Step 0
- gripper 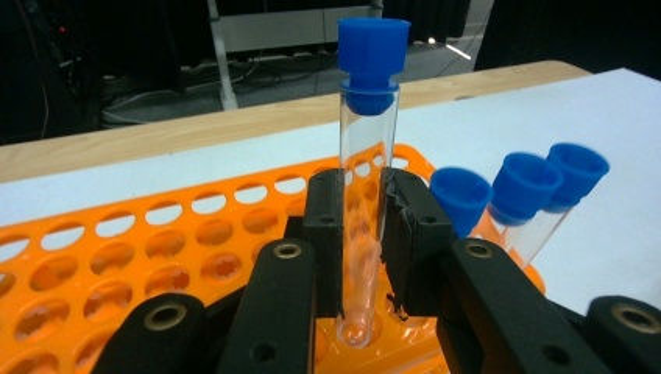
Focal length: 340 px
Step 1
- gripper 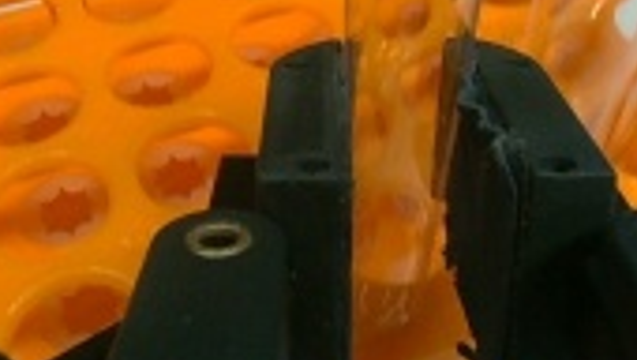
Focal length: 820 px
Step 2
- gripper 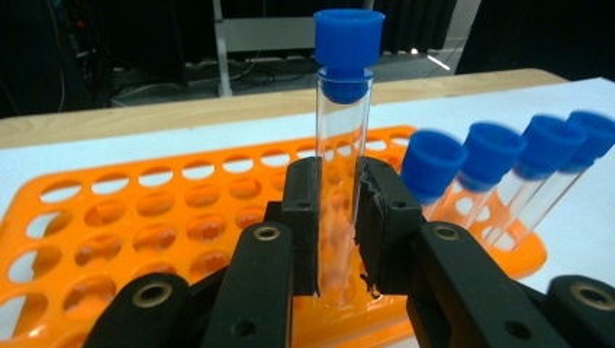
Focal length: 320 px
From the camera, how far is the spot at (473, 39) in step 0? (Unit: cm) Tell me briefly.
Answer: 249.6 cm, roughly.
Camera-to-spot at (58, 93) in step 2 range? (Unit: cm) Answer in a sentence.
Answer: The camera is 111.2 cm from the spot at (58, 93) in step 2.
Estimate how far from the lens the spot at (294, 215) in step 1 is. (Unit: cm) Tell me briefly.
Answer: Looks like 7.8 cm.
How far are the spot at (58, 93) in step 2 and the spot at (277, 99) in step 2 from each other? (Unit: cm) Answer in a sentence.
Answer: That's roughly 112.4 cm.
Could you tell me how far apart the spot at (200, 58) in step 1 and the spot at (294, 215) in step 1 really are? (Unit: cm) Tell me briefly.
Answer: About 7.3 cm apart.
